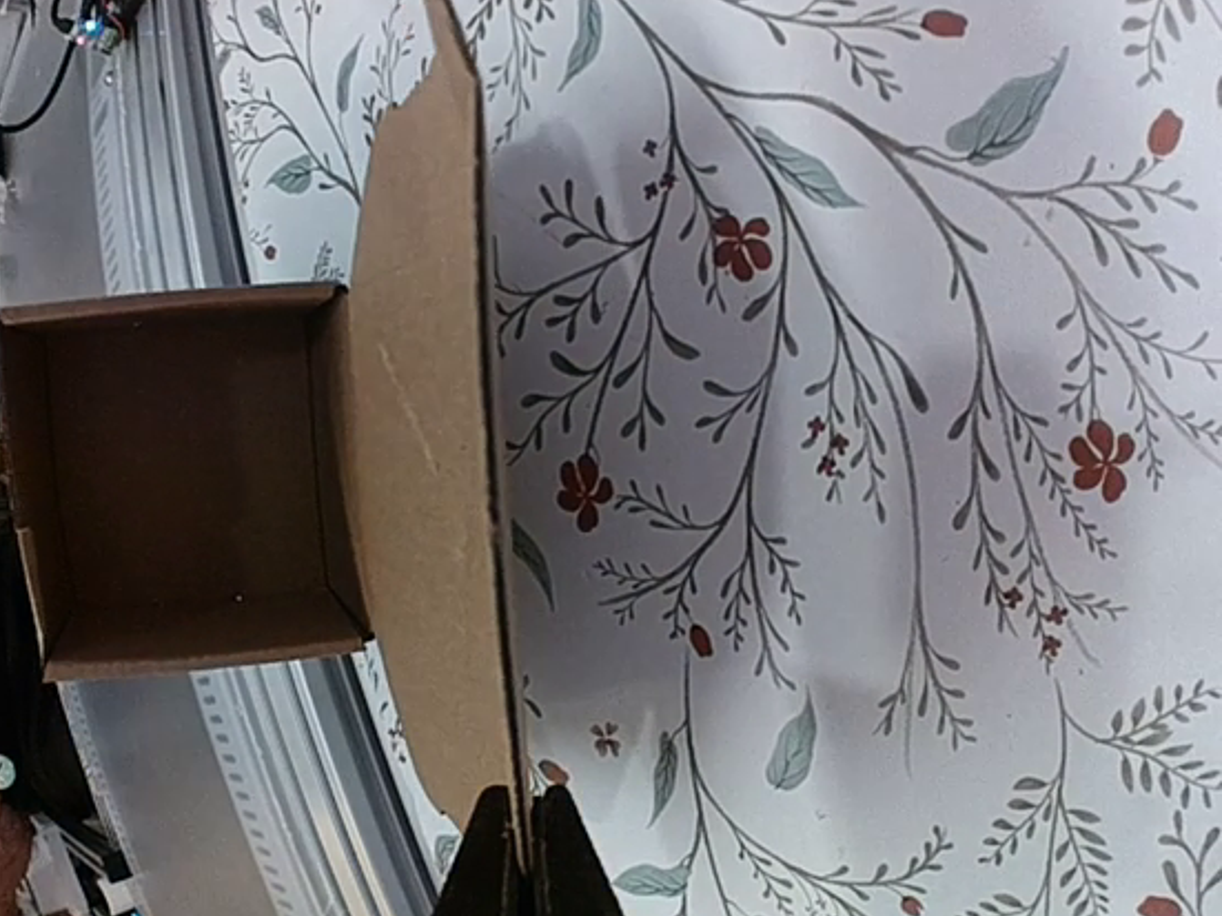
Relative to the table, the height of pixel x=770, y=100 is 0.0 cm.
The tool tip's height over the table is 8.8 cm.
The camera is 15.4 cm above the table.
